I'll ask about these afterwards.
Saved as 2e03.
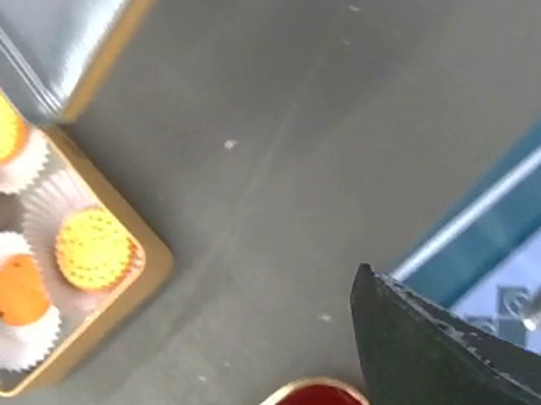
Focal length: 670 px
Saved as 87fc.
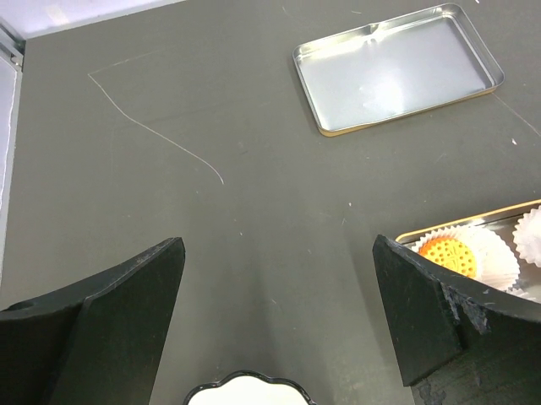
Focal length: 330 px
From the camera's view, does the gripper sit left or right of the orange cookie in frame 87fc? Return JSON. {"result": "left"}
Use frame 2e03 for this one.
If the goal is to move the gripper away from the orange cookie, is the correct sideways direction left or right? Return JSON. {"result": "right"}
